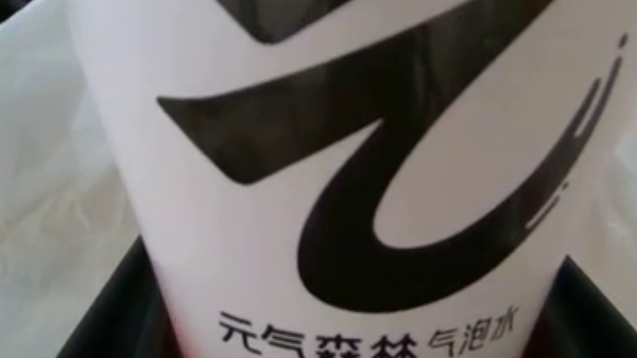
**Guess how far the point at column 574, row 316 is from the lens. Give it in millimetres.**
93

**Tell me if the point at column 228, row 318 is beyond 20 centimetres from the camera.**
Nope

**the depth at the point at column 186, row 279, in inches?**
2.7

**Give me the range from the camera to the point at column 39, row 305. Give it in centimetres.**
13.2

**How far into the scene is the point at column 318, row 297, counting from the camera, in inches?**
2.5

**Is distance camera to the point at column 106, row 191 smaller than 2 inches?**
Nope

